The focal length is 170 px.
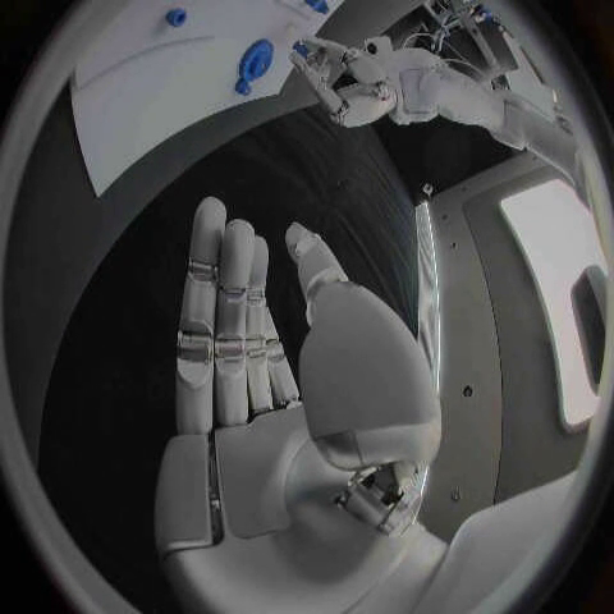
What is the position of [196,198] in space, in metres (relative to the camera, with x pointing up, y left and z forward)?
(0.156, 0.191, 0.255)

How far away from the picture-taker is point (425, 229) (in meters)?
2.36

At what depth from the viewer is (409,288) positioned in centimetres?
166.4

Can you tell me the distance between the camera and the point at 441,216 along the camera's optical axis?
210.5 cm

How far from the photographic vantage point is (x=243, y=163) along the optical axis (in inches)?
13.11

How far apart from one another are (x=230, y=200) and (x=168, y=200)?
129 millimetres

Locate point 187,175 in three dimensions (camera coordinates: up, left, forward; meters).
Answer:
(0.192, 0.209, 0.240)

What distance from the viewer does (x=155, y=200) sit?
0.662 feet

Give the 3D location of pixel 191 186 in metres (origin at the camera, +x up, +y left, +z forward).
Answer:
(0.175, 0.201, 0.247)

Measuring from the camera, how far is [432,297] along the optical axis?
1852 millimetres

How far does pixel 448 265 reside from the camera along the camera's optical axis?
1.78 m

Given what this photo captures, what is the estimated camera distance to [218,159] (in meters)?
0.29

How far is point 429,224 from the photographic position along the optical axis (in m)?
2.31
